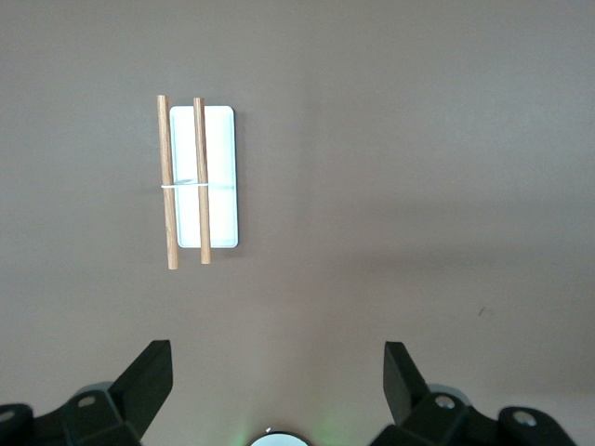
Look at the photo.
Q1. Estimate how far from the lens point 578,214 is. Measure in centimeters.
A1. About 63.0 centimeters.

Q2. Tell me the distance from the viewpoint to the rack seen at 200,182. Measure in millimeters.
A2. About 516 millimeters.

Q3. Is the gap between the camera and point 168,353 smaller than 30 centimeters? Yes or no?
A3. Yes.

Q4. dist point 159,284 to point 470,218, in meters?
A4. About 0.573 meters.

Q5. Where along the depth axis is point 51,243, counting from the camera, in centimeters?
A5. About 64.8 centimeters.

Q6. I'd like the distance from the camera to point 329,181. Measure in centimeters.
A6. About 62.4 centimeters.

